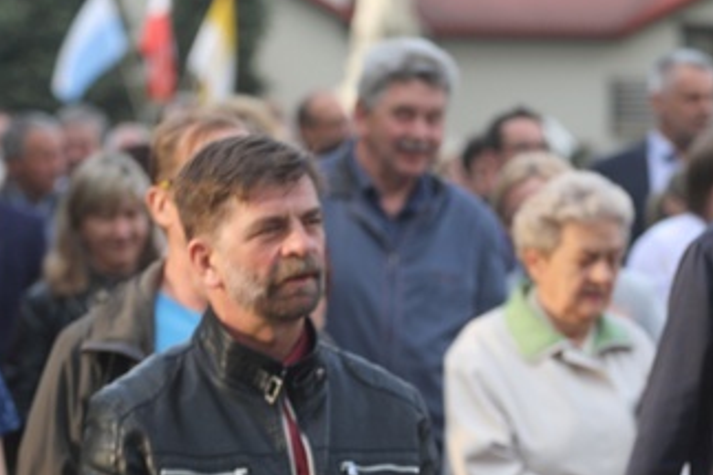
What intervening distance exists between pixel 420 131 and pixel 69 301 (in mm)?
1355

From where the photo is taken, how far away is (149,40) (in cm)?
3523

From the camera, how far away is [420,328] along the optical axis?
8.12 m

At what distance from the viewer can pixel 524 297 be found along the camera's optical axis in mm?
7504

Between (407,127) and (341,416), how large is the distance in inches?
119

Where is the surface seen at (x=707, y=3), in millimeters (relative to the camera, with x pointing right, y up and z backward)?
(7996, 5331, -58757)

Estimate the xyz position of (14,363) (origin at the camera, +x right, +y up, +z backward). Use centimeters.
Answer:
(-116, -43, -874)

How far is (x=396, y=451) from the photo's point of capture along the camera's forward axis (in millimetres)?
5279

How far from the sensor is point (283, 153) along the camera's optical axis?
5.29m

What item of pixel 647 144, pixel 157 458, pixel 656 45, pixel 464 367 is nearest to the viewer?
pixel 157 458

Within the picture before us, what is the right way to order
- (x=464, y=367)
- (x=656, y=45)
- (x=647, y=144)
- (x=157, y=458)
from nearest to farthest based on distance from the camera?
(x=157, y=458), (x=464, y=367), (x=647, y=144), (x=656, y=45)

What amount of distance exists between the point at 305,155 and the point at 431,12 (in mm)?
53549

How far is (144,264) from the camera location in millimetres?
8599

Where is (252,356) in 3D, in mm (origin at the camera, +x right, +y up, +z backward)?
(-208, -240, -5186)

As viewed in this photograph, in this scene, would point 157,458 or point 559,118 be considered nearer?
point 157,458

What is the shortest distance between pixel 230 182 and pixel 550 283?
2342mm

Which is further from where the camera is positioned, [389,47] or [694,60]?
[694,60]

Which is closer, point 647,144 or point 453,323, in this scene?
point 453,323

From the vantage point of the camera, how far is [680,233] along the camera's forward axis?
10.3 m

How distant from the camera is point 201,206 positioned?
5294 millimetres

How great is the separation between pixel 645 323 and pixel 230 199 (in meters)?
3.53

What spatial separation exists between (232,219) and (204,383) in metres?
0.34

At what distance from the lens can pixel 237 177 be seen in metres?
5.24
